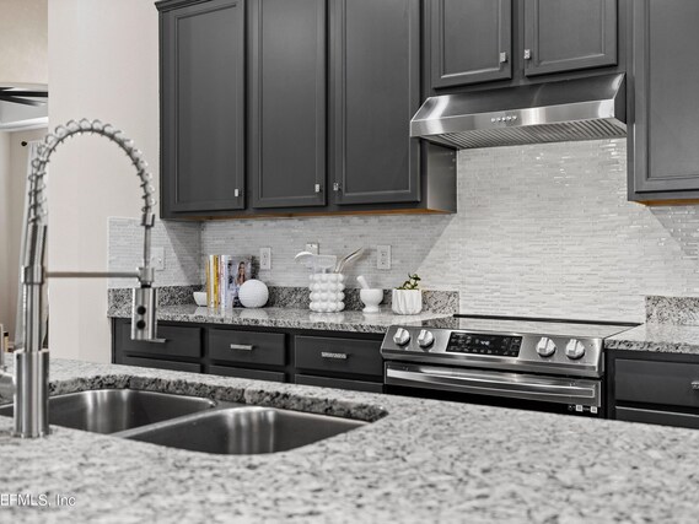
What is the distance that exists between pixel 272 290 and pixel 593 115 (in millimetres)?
2013

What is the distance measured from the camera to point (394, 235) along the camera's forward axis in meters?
3.72

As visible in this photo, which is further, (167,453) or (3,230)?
(3,230)

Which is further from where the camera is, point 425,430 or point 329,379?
point 329,379

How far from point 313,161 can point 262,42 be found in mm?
713

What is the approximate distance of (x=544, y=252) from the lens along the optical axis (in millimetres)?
3329

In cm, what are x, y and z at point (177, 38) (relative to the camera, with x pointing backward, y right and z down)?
(-404, -94, -122)

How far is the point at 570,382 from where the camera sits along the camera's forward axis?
100 inches

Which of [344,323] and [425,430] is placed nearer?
[425,430]

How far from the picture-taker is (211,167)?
3.91m

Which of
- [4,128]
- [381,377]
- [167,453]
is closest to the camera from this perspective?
[167,453]

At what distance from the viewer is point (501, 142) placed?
11.0 feet

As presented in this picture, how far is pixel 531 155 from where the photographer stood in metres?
3.36

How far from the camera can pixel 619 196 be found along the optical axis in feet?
10.4

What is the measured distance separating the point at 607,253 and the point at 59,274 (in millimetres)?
2576

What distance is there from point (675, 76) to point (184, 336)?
2368 millimetres

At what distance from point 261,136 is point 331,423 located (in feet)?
8.33

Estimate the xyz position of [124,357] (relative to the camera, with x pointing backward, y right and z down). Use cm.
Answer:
(-381, -116, 49)

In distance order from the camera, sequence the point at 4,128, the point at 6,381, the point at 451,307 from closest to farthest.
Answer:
1. the point at 6,381
2. the point at 451,307
3. the point at 4,128

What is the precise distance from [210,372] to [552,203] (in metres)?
1.73

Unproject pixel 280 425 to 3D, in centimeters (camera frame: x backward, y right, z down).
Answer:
(-148, -14, 33)

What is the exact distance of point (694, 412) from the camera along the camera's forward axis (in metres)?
2.37

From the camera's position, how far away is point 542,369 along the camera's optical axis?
260 centimetres
